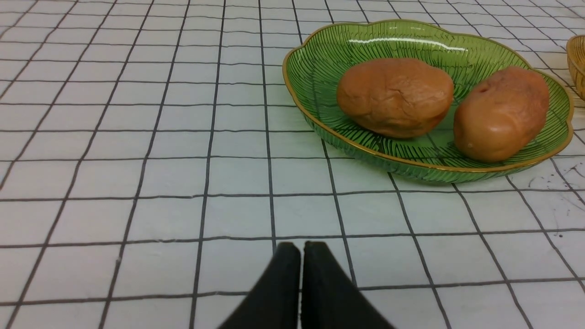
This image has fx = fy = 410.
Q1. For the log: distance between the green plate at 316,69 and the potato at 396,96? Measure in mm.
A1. 127 mm.

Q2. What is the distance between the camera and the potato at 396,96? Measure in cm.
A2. 31.8 cm.

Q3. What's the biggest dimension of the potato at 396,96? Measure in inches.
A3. 3.6 in.

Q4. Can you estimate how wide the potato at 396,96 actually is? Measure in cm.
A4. 6.5 cm.

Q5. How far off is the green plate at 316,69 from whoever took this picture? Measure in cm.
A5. 42.3 cm.

